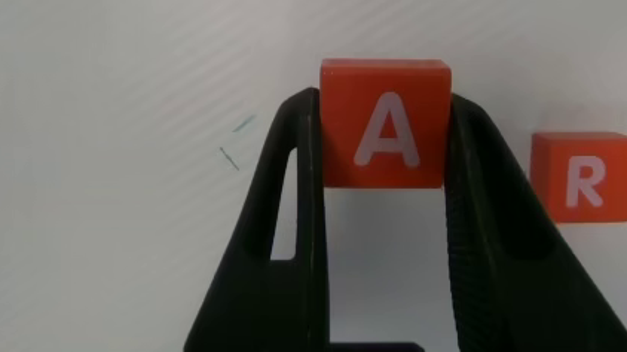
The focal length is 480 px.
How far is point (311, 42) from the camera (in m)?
0.165
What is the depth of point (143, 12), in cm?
16.2
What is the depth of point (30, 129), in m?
0.168
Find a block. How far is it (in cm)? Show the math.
Location: (384, 97)
Edge pixels: (385, 60), (385, 187)
Span in the image = 187 − 60 = 127 px
Physical span ≈ 3.1 cm
Distance from the camera = focal length × physical span / span in the image = 480 × 3.1 / 127 = 11.7 cm
